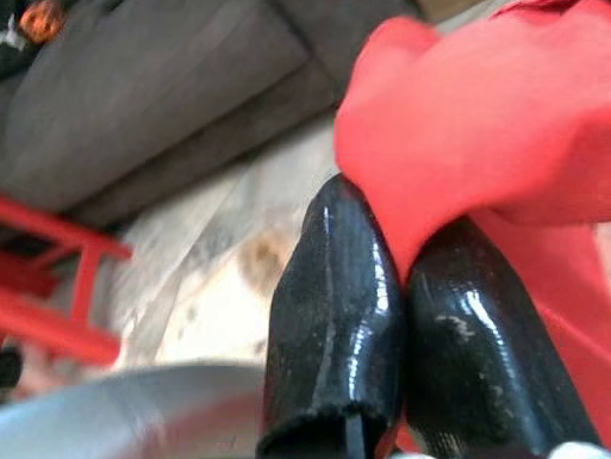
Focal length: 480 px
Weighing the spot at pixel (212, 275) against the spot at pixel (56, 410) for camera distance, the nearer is the spot at pixel (56, 410).
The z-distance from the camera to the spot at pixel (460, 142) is 64 millimetres.
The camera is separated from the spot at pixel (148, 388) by 302 millimetres.
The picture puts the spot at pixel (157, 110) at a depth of 925 millimetres.
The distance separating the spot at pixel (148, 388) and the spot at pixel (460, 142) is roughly 286 millimetres.
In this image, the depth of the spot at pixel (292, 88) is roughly 947 millimetres.
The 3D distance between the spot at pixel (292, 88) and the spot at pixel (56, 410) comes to 786 millimetres.
